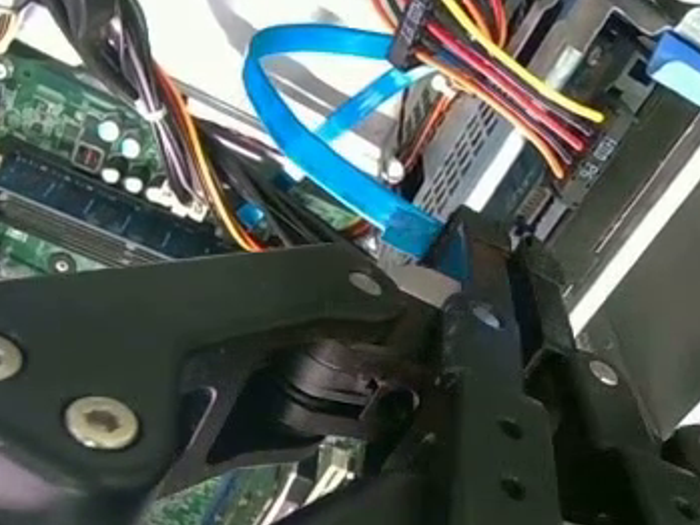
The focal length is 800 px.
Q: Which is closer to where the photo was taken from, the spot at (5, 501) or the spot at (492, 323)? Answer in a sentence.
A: It looks like the spot at (5, 501) is nearer.
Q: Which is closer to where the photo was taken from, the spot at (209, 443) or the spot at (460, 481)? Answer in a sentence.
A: It looks like the spot at (460, 481) is nearer.
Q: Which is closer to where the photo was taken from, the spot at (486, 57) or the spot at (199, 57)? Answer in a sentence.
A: It looks like the spot at (486, 57) is nearer.
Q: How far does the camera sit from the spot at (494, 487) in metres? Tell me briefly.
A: Looks like 0.080 metres.
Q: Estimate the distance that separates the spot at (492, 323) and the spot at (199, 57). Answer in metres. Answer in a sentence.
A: My estimate is 0.245 metres.
